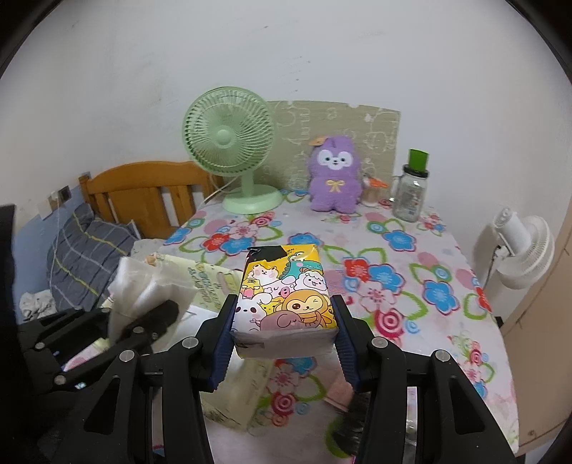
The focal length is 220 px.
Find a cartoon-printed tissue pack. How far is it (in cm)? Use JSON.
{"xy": [282, 311], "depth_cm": 10.3}
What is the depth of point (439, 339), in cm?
24.2
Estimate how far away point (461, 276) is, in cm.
34.0
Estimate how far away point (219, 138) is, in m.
0.41
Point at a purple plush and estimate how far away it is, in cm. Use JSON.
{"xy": [334, 161], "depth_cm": 52.7}
